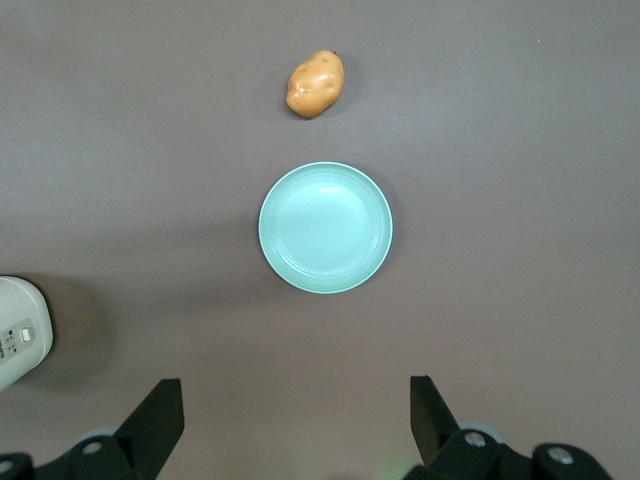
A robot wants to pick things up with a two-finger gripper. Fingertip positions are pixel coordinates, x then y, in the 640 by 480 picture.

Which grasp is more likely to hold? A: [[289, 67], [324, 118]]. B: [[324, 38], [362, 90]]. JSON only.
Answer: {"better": "A", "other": "slips"}

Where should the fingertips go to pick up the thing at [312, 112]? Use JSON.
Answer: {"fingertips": [[297, 60], [334, 112]]}

